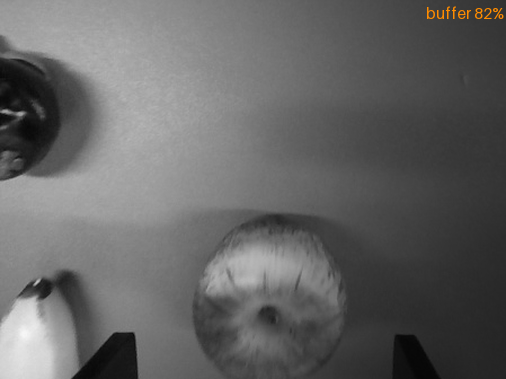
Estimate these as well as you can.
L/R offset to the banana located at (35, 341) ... Left 0.12 meters
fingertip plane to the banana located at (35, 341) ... 0.05 meters
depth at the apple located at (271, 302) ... 0.18 meters
